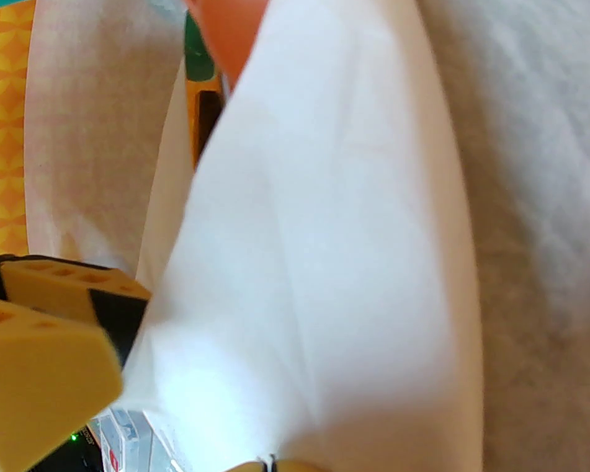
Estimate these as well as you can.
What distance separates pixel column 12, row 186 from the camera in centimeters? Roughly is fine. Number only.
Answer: 50
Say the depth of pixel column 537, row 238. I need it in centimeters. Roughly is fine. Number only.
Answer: 5
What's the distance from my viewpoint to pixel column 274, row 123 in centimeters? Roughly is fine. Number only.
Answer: 7
